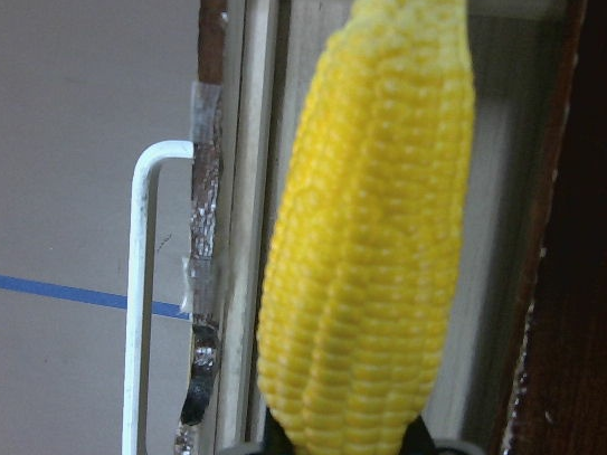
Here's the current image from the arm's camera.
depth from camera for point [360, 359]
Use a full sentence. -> Point [360, 359] appears at a camera distance of 121 mm.
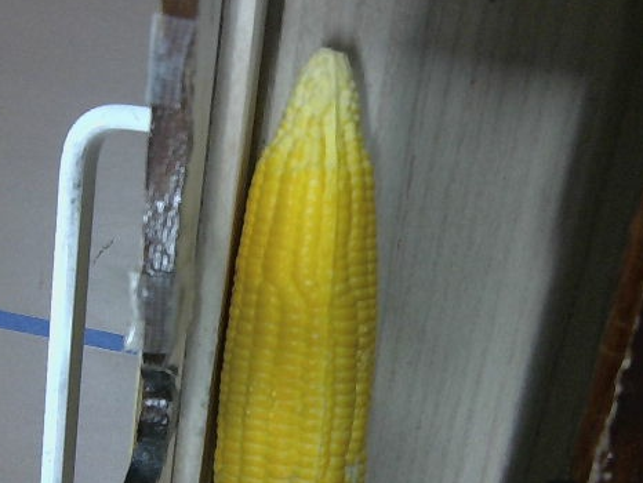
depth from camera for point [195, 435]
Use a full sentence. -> Point [195, 435] appears at a camera distance of 164 mm.
